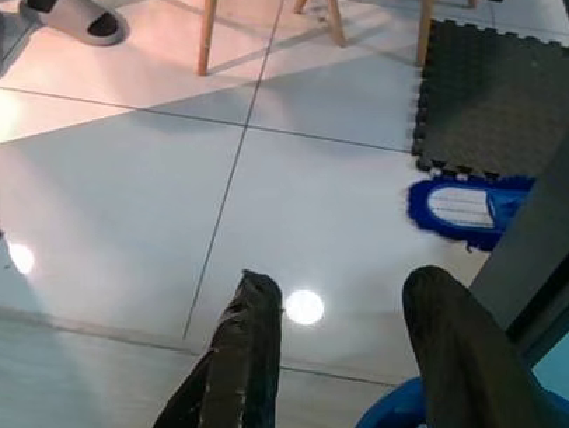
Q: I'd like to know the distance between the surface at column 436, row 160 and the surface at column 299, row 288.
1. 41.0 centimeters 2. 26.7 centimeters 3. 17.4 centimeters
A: 1
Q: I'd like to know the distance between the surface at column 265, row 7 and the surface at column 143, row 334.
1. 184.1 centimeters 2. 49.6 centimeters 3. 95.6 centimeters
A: 3
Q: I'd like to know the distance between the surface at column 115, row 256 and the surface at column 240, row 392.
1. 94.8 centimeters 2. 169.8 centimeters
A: 1
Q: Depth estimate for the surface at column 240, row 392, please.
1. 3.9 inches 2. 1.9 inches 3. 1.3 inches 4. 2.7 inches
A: 4
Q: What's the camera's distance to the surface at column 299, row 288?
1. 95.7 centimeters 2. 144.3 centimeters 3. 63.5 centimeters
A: 1
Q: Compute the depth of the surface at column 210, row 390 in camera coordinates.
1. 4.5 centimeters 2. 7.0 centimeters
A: 2
